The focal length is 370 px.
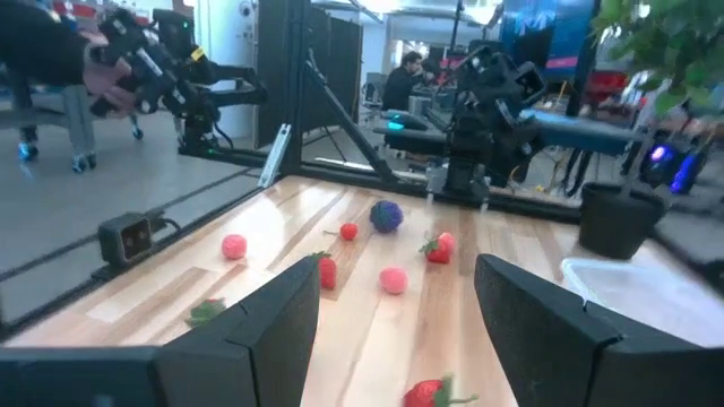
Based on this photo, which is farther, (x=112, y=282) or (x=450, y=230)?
(x=450, y=230)

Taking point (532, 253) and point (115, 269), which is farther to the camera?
point (532, 253)

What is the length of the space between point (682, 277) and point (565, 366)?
2.160 ft

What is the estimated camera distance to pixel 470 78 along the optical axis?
0.541 m

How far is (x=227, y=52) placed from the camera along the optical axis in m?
4.175

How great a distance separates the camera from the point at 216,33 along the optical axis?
4021mm

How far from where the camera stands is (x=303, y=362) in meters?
0.087

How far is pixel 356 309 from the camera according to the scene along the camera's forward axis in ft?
1.279

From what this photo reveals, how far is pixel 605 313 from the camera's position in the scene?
0.223 feet

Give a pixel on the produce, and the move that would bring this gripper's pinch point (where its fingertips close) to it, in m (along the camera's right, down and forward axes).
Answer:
(393, 278), offset (0.023, 0.065, 0.312)

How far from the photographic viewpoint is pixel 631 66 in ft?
1.713

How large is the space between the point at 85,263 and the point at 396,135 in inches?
66.72

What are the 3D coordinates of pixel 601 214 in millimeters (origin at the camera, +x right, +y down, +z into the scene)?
(368, 13, 565)

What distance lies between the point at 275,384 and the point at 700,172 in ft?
19.242

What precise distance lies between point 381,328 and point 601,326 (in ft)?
1.053

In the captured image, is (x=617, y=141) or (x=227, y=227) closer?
(x=227, y=227)

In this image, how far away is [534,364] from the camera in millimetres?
76

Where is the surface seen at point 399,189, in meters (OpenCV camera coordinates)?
(0.075, -0.034, 0.764)
